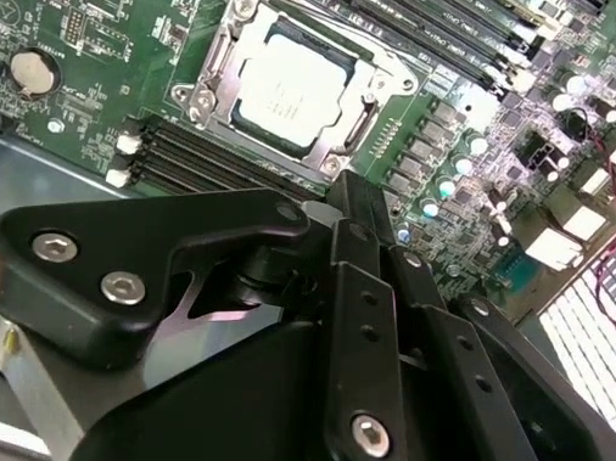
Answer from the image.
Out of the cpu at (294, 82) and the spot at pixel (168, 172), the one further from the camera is the spot at pixel (168, 172).
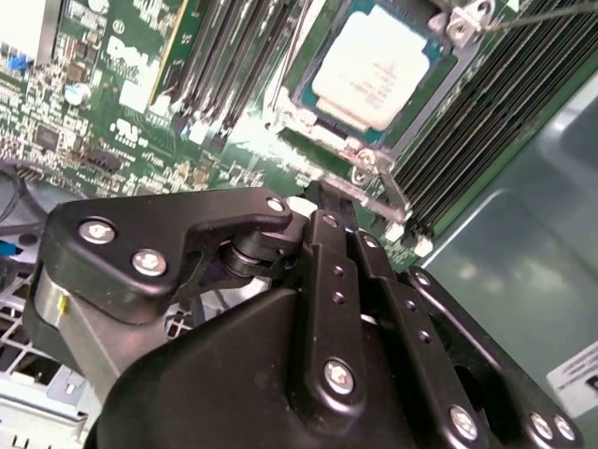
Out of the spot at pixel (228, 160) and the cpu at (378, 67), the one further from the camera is the spot at pixel (228, 160).
